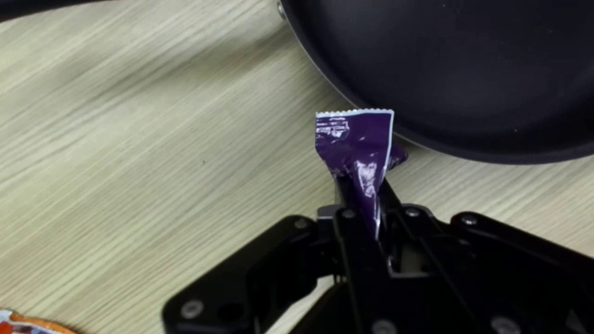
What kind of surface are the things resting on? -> They are on a pale surface with a streaky wood-grain pattern.
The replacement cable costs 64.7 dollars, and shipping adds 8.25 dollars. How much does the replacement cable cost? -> The replacement cable costs 64.7 dollars.
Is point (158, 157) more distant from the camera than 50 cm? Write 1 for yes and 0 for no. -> 0
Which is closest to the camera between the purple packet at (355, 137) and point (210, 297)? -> Point (210, 297) is nearer the lens.
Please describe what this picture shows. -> A black robotic gripper is at a shiny purple packet beside a dark round pan on a light wood-grain surface, with part of an orange and white item at the lower left.
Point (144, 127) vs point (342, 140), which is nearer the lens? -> That would be point (342, 140).
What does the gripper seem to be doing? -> It seems to be picking up or moving a small purple packet near a dark pan.
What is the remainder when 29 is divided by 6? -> The remainder is 5.
